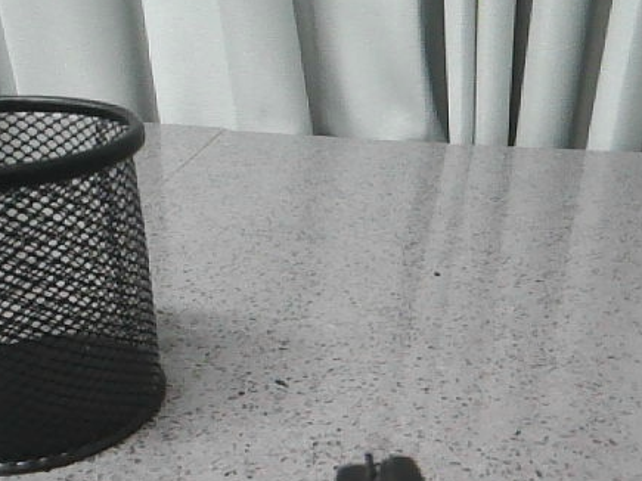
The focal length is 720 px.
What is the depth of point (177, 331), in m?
0.303
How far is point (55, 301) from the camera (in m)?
0.209
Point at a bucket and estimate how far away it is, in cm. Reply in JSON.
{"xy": [18, 284], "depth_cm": 20.2}
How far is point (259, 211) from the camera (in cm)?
43.0
